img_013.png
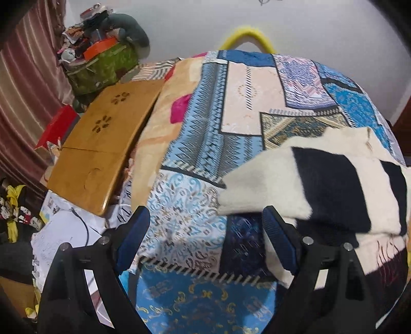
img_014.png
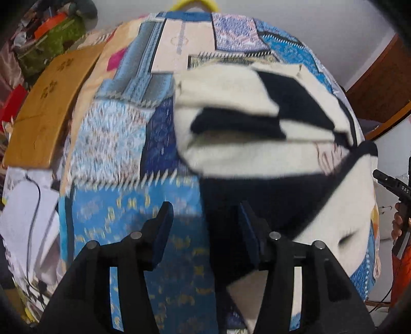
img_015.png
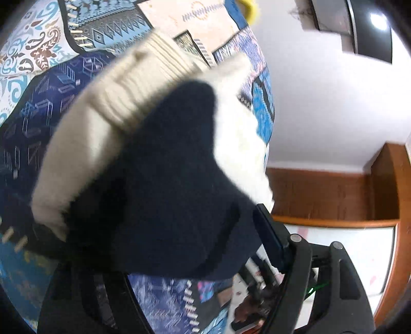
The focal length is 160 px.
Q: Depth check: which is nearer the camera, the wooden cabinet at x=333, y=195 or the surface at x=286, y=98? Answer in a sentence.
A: Of the two, the wooden cabinet at x=333, y=195 and the surface at x=286, y=98, the one nearest the camera is the surface at x=286, y=98.
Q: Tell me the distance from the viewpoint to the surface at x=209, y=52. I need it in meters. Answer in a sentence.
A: From the lens, the surface at x=209, y=52 is about 0.275 m away.
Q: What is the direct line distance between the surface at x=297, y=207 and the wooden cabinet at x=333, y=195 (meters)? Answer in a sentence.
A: Measured in 3D, the distance from the surface at x=297, y=207 to the wooden cabinet at x=333, y=195 is 0.608 m.
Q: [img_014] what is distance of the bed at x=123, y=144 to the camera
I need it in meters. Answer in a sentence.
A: In camera coordinates, the bed at x=123, y=144 has a depth of 0.211 m.
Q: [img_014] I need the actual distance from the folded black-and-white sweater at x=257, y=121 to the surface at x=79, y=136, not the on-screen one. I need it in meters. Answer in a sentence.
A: Measured in 3D, the distance from the folded black-and-white sweater at x=257, y=121 to the surface at x=79, y=136 is 0.246 m.
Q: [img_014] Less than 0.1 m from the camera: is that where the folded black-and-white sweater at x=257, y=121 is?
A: no
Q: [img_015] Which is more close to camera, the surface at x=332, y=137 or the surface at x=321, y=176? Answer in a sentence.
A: The nearer to the camera, of the surface at x=332, y=137 and the surface at x=321, y=176, is the surface at x=332, y=137.
